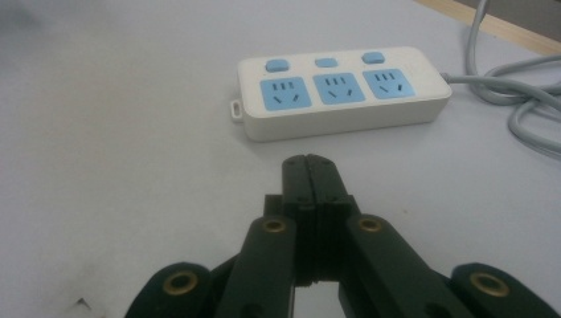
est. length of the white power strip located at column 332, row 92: 0.175 metres.
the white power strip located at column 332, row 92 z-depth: 0.220 metres.
